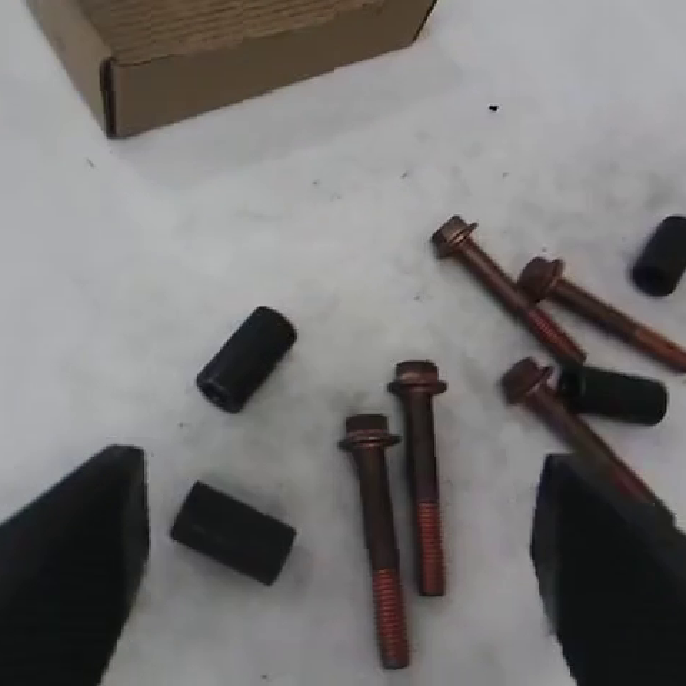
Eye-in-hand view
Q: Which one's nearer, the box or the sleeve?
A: the sleeve
